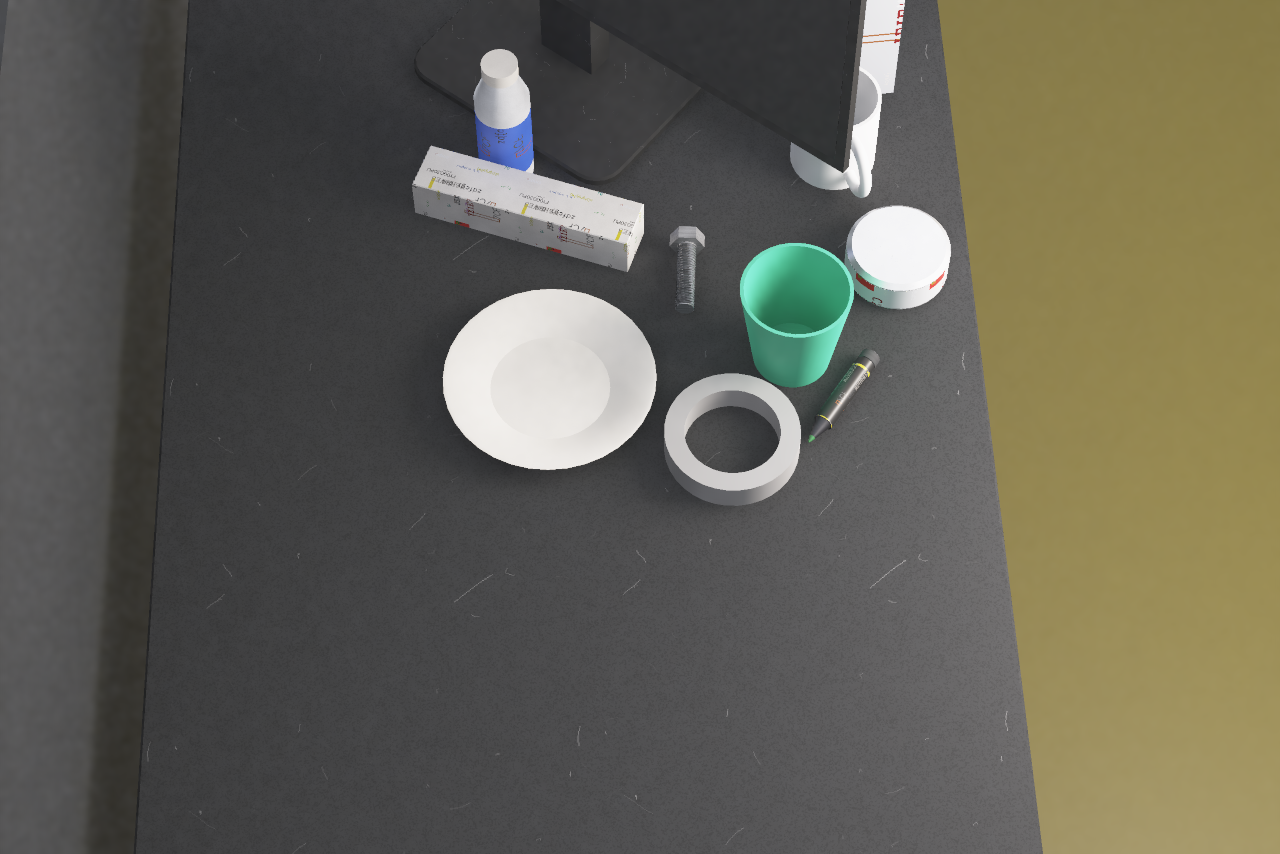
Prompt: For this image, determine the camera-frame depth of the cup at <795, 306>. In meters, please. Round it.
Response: 2.2 meters

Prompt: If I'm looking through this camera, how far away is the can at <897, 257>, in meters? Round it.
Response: 2.2 meters

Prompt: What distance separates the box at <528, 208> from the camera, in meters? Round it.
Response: 2.2 meters

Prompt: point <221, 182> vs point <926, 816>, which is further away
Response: point <221, 182>

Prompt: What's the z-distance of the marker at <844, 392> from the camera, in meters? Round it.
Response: 2.1 meters

